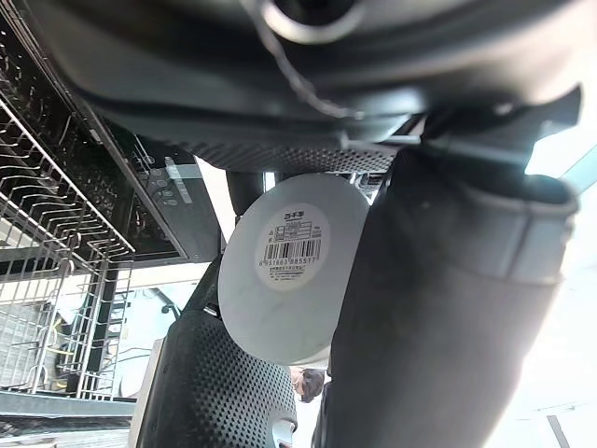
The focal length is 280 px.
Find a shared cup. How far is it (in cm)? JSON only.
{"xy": [280, 309], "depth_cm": 8.0}
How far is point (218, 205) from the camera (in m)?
0.508
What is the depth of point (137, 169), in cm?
46.2
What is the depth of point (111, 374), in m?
0.548
